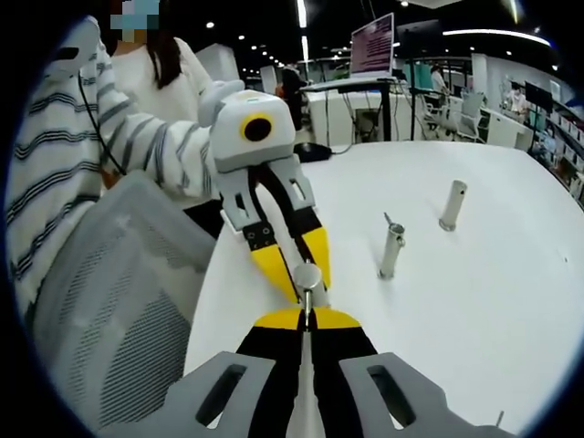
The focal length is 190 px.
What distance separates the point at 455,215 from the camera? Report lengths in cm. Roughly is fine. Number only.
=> 18
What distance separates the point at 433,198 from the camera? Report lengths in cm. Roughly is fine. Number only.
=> 25
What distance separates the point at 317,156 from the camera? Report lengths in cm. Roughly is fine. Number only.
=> 40
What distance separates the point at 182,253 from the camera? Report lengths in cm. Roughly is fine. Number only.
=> 22
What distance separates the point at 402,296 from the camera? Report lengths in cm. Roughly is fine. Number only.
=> 16
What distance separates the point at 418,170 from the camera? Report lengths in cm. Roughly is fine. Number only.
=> 32
